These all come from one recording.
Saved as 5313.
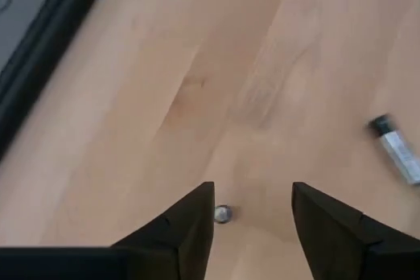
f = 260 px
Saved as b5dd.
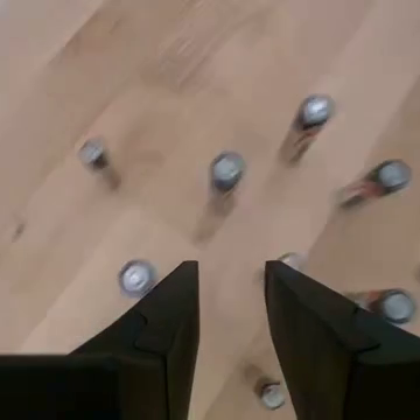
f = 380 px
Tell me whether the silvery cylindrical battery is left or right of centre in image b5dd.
Right

